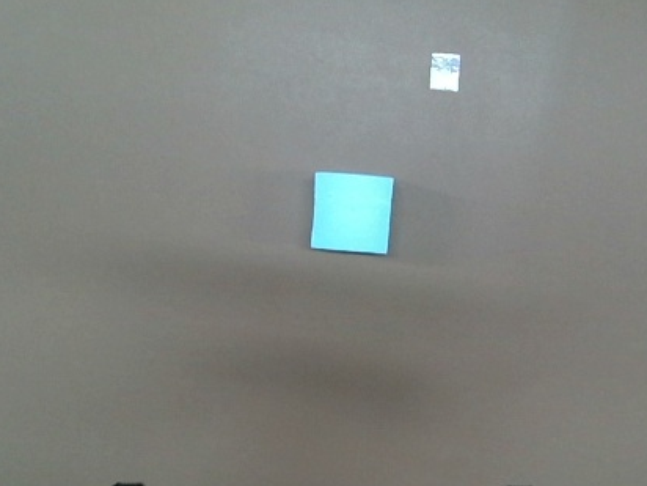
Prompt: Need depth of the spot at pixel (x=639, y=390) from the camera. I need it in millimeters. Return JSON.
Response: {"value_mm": 554}

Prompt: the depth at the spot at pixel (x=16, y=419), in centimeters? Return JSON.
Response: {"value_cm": 59.6}

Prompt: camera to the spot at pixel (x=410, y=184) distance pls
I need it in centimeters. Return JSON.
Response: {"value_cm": 53.5}

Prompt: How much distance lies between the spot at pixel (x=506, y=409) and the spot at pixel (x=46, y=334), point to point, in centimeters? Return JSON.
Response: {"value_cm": 43.8}

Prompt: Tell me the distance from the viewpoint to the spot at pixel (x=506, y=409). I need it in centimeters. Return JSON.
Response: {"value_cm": 56.5}

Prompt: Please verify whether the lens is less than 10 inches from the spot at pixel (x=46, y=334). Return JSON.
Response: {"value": false}

